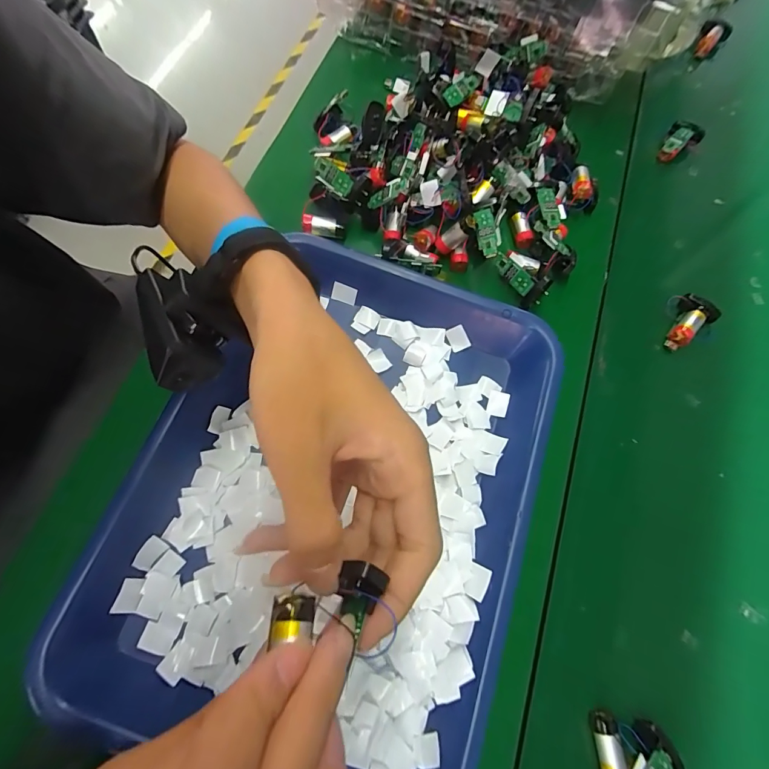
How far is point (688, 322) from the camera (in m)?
0.35
